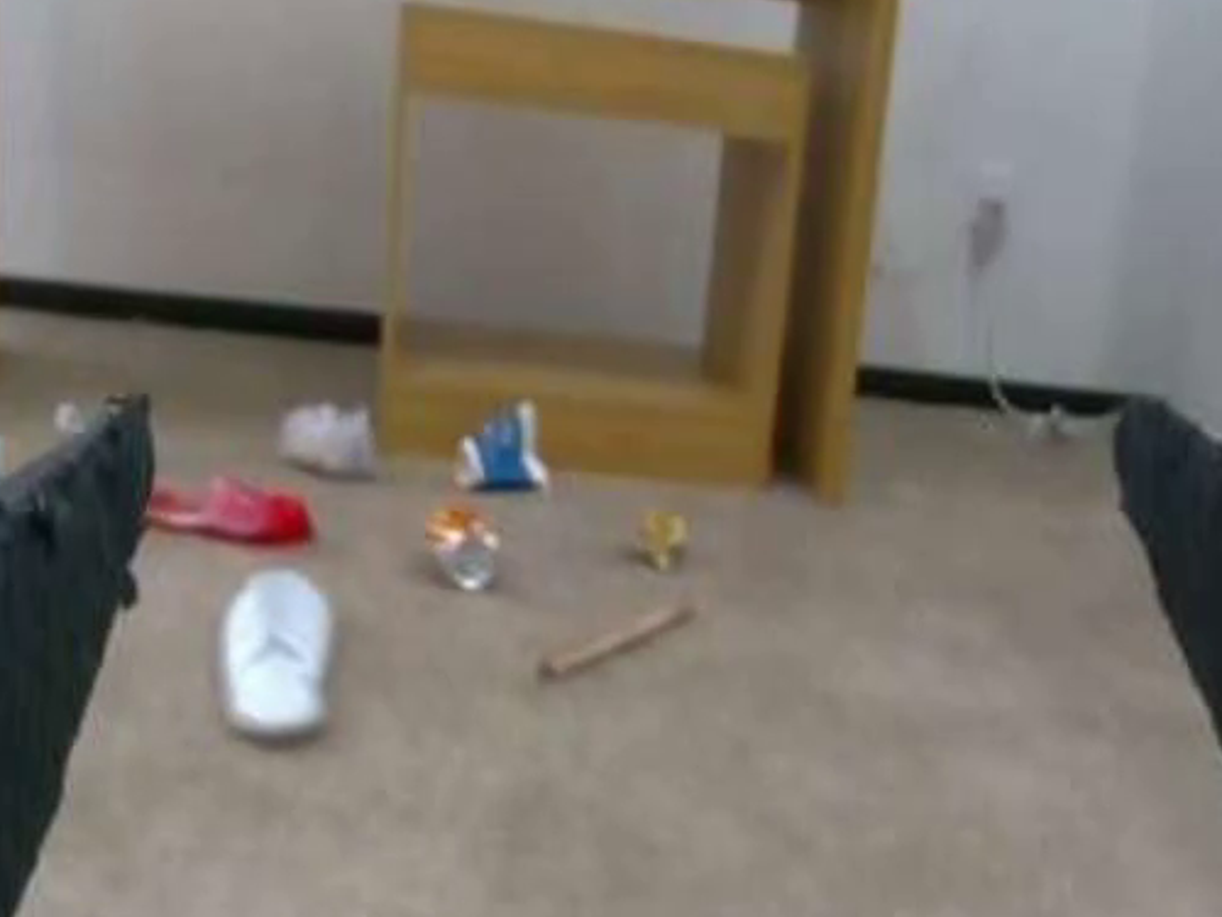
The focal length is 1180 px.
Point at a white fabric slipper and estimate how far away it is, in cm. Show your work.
Pixel: (277, 619)
Endpoints: (221, 655), (328, 655)
Size in the image = 328 − 221 = 107 px
True size ≈ 9.5 cm
Depth = focal length × true size ÷ size in the image = 1180 × 9.5 ÷ 107 = 104.8 cm
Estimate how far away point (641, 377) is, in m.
1.83
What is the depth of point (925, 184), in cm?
232.1
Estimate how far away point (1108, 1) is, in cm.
229.8
